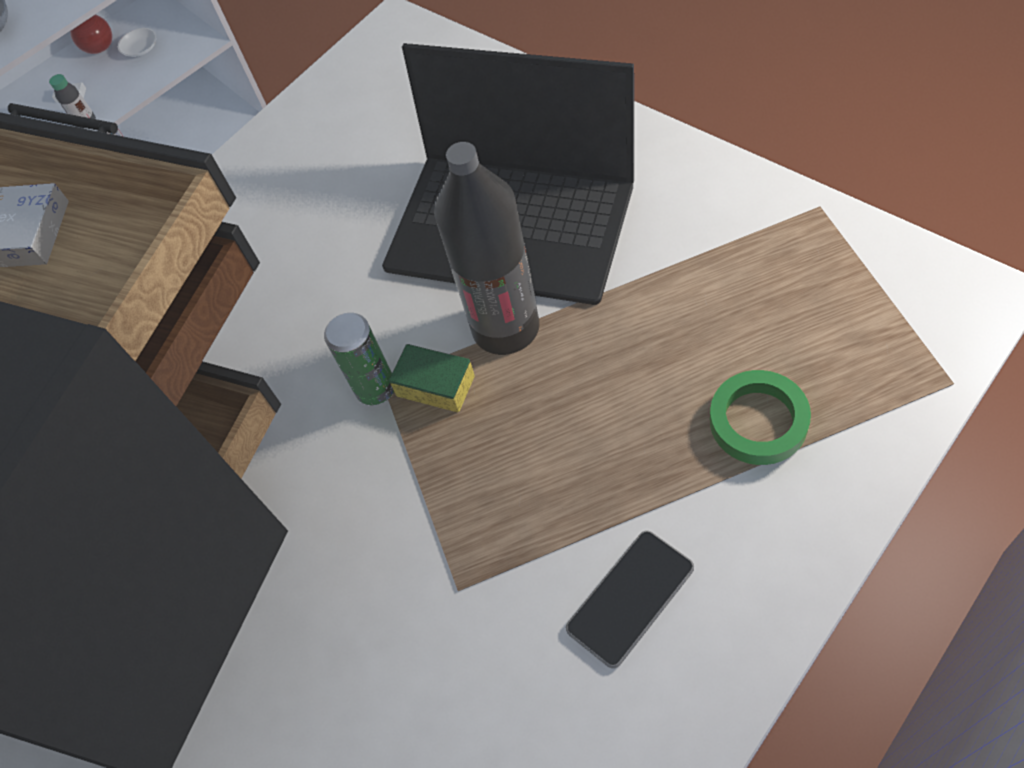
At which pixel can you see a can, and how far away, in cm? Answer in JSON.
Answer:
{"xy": [359, 358], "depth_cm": 109.7}

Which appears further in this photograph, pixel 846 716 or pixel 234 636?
pixel 846 716

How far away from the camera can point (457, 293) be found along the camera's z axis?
49.77 inches

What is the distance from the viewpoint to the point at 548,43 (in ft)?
8.201

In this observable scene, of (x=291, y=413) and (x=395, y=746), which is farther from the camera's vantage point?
(x=291, y=413)

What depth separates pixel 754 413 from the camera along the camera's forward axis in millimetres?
1115

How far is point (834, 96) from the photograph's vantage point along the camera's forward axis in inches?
89.50

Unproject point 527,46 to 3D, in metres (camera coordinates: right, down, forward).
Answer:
(0.040, -0.878, 2.505)

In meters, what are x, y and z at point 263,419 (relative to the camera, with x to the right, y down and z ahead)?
(-0.275, 0.039, 1.067)

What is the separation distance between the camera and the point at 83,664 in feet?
2.719

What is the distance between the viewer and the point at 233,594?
104.0 centimetres

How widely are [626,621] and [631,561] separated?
6.6cm

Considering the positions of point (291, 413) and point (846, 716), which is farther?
point (846, 716)

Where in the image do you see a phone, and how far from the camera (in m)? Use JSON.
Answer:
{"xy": [629, 599], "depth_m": 1.020}

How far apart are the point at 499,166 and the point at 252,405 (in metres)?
0.520

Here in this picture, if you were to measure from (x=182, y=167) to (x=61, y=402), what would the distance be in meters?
0.263

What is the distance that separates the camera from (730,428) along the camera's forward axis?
42.65 inches

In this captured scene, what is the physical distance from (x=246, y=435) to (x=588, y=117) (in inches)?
23.03

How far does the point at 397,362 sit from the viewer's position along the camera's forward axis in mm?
1171
